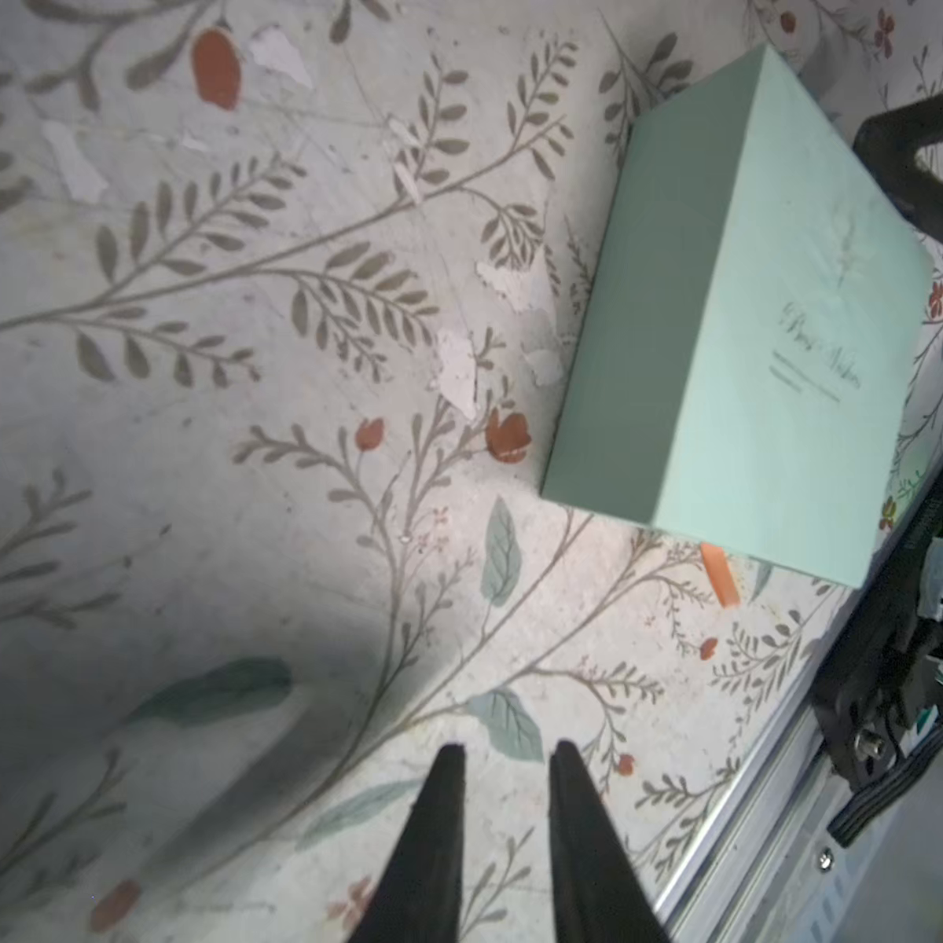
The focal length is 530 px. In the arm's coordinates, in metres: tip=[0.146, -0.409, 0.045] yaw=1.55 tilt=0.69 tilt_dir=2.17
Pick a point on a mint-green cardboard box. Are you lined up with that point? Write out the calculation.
Mint-green cardboard box: at (737, 387)
Spot straight below the gripper: (435, 704)
Error right in the picture: about 0.048 m
Error up in the picture: about 0.065 m
Picture right, in the arm's axes = (cos(yaw), sin(yaw)) = (cos(1.55), sin(1.55)) = (0.021, 1.000)
Picture up, in the arm's axes = (-sin(yaw), cos(yaw)) = (-1.000, 0.021)
Move = error right * picture right + error up * picture up = 0.048 * (0.021, 1.000) + 0.065 * (-1.000, 0.021) = (-0.064, 0.049) m
Target = tip + move = (0.146, -0.409) + (-0.064, 0.049) = (0.082, -0.360) m
Length of the move = sqrt((-0.064)^2 + 0.049^2) = 0.081 m
Lined up (within 0.02 m)? 0.081 >= 0.02, so no
